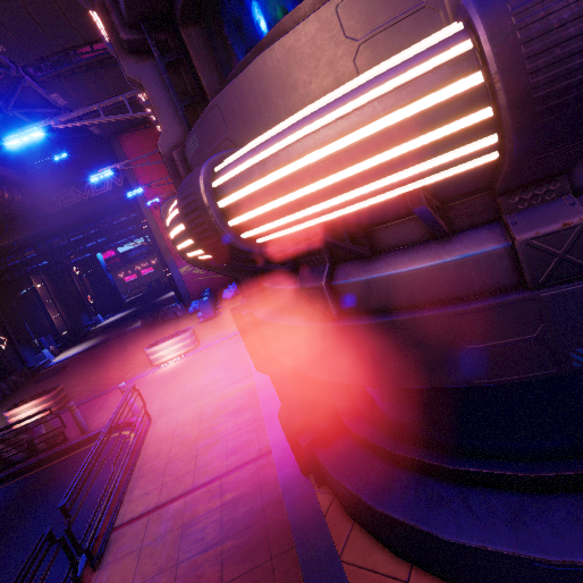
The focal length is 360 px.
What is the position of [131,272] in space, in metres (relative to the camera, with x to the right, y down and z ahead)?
(-32.90, -4.04, 72.88)

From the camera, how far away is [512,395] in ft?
11.9

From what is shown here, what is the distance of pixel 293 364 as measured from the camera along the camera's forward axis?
14.6ft

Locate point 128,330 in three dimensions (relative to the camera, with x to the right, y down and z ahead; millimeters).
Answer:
(-12631, 2928, 27906)

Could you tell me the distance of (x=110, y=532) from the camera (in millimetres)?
6781

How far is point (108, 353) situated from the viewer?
2290 centimetres

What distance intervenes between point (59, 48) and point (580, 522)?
17899 millimetres

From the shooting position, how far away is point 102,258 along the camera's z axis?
55.6 meters

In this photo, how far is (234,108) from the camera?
3.11 m

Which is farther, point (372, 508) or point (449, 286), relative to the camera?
point (372, 508)

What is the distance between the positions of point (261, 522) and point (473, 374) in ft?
14.4

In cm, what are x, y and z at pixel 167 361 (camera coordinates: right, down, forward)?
(-544, 298, 1588)

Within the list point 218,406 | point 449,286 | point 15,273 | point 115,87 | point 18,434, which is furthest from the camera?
point 15,273

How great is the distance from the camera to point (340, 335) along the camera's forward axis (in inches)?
137

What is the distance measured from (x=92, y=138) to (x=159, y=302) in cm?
1879

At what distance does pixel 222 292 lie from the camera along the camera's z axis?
25.4 m

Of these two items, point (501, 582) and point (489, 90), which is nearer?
point (489, 90)

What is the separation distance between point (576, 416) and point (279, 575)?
12.8ft

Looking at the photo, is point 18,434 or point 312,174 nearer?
point 312,174

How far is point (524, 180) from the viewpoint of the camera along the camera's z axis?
2362 millimetres

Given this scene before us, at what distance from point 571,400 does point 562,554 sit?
1240 mm

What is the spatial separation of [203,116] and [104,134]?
73.8 ft

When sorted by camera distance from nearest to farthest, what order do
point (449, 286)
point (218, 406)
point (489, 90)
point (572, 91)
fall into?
1. point (572, 91)
2. point (489, 90)
3. point (449, 286)
4. point (218, 406)
